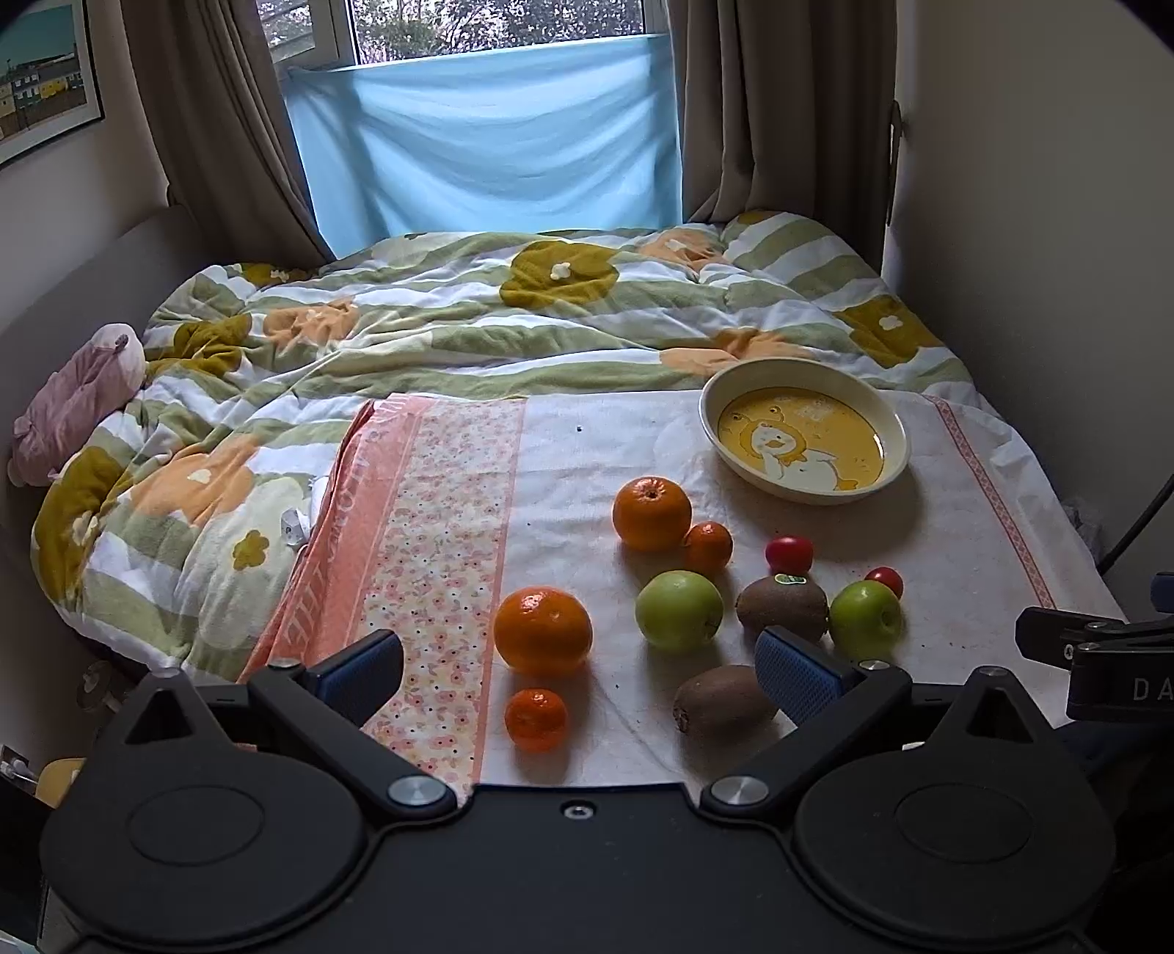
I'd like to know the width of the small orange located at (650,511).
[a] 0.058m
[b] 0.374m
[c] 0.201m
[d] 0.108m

a

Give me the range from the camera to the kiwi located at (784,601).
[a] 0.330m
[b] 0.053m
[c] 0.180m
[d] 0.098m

a

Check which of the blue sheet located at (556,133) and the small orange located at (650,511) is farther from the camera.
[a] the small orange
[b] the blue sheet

b

